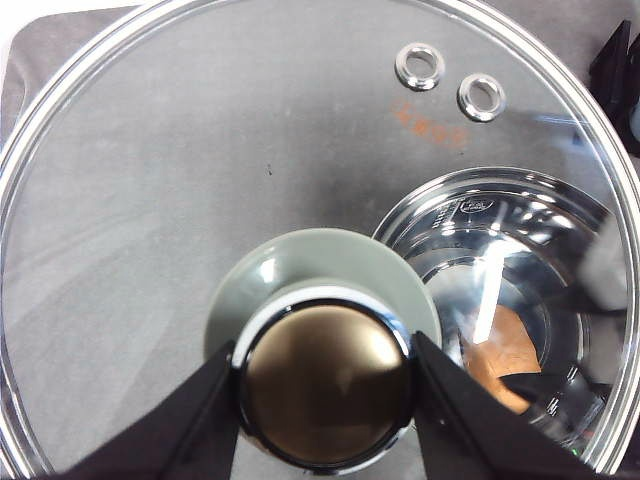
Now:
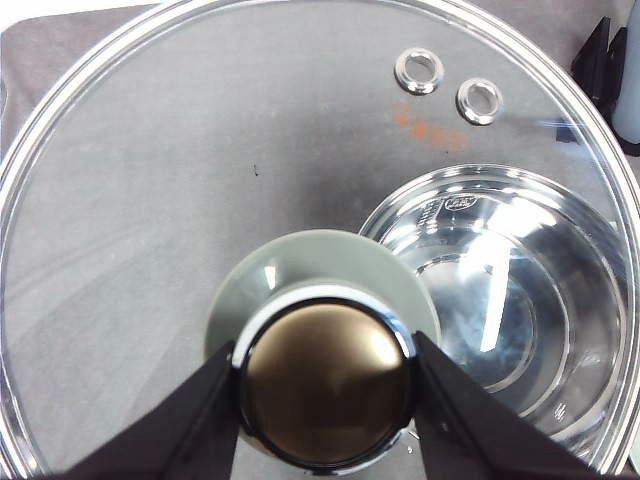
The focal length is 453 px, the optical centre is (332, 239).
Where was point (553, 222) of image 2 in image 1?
[569, 226]
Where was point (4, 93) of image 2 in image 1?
[23, 88]
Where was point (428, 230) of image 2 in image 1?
[443, 232]
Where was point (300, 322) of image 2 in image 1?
moved
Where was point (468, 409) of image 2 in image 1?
on the gripper
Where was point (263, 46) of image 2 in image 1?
[279, 45]
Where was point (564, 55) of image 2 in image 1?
[582, 58]
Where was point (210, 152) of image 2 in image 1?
[225, 150]
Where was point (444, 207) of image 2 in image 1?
[460, 209]
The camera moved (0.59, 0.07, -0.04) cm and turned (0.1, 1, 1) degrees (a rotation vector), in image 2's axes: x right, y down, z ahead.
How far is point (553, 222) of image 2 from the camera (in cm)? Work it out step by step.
Same point in image 1: (569, 226)
Lens distortion: small
With the camera's turn undone = (569, 226) rotated by (-0.1, -1, -1) degrees = (559, 223)
Disparity in x = 559 - 553 = 6 px, too small to triangulate
Depth ≈ 39.7 cm
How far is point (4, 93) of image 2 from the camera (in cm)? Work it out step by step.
Same point in image 1: (23, 88)
Lens distortion: small
With the camera's turn undone = (23, 88) rotated by (-0.1, -1, -1) degrees = (9, 93)
Disparity in x = 9 - 4 = 5 px, too small to triangulate
Depth ≈ 61.9 cm
